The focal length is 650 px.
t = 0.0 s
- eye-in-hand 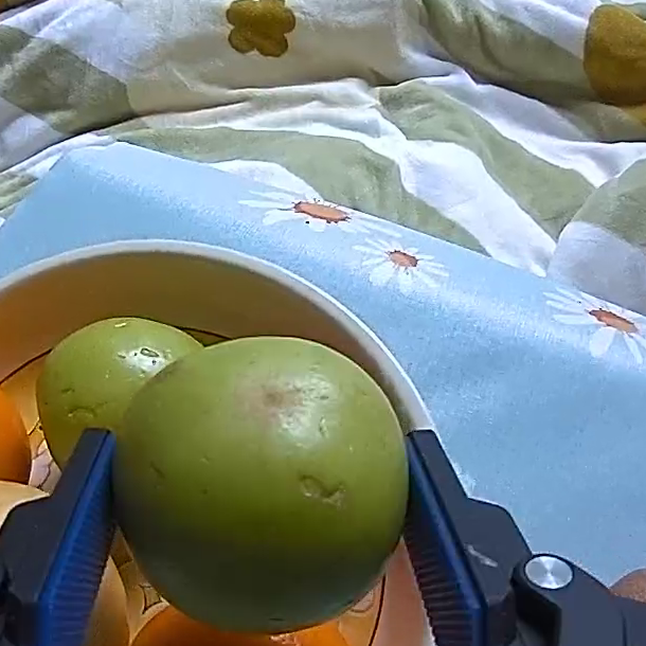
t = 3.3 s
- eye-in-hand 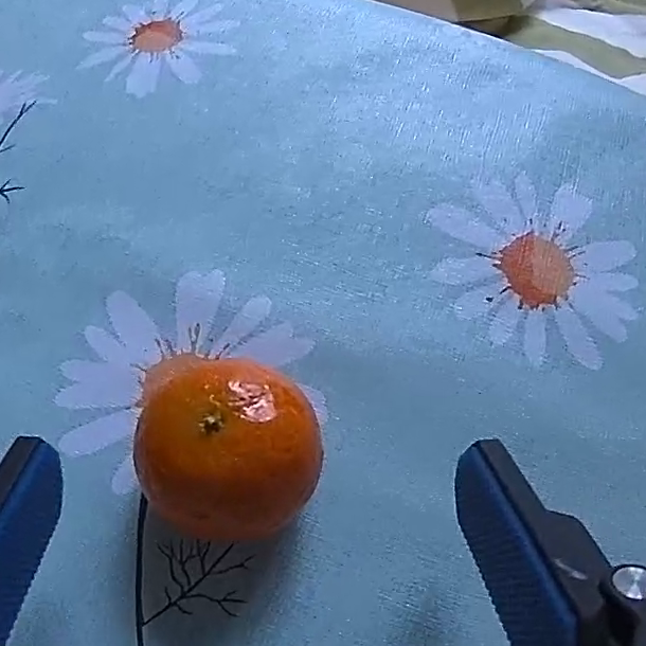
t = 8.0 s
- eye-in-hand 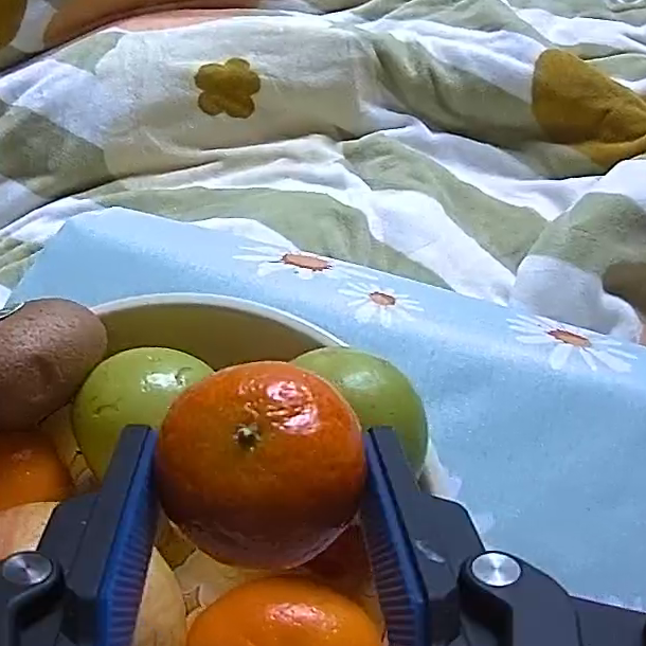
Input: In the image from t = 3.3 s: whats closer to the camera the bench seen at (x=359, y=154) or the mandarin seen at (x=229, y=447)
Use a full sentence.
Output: Between the bench seen at (x=359, y=154) and the mandarin seen at (x=229, y=447), the one more in the foreground is the mandarin.
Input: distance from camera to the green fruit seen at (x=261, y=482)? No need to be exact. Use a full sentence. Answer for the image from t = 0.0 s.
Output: From the look of it, the green fruit seen at (x=261, y=482) is 0.09 m from the camera.
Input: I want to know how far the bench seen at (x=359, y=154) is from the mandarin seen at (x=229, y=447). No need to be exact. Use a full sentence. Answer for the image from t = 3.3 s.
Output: The direct distance between the bench seen at (x=359, y=154) and the mandarin seen at (x=229, y=447) works out to 0.10 m.
